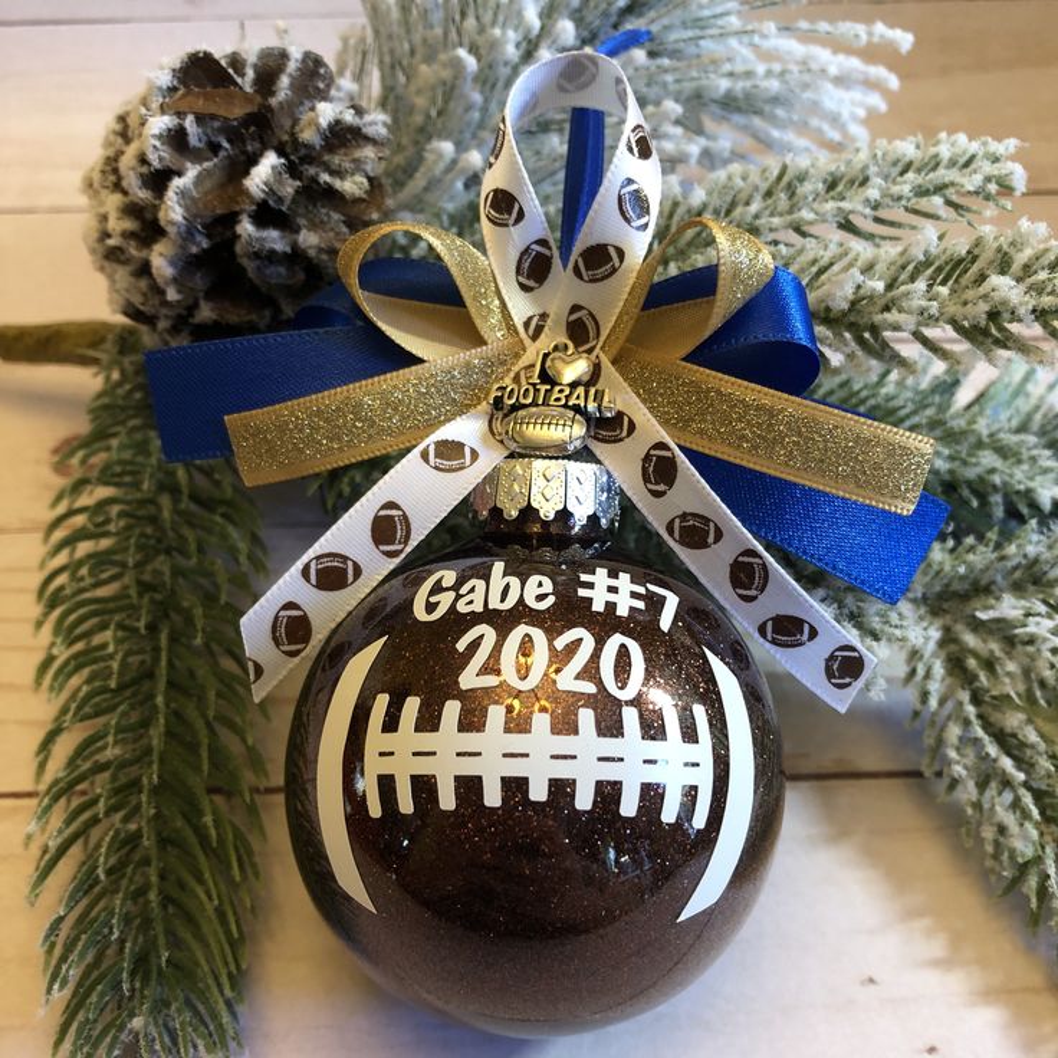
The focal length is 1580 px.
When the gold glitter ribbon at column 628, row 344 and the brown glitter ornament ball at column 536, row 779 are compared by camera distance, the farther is the gold glitter ribbon.
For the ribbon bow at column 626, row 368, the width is 13 cm.
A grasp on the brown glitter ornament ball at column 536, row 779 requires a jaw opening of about 8 cm.
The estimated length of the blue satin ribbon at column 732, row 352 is 14 cm.
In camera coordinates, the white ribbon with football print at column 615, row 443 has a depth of 26 cm.
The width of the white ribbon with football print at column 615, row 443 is 11 cm.
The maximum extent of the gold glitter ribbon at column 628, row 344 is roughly 12 cm.
